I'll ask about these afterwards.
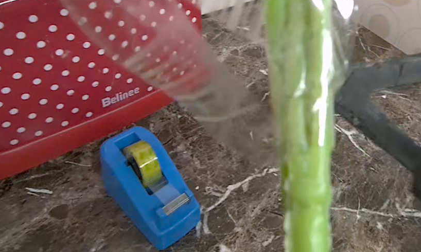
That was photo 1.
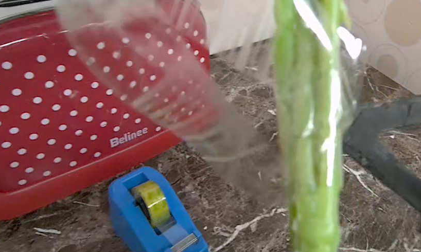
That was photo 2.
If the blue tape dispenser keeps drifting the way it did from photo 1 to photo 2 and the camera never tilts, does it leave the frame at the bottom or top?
Bottom.
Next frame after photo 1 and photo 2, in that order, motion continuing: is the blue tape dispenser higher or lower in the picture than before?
Lower.
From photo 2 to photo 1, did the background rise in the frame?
Yes.
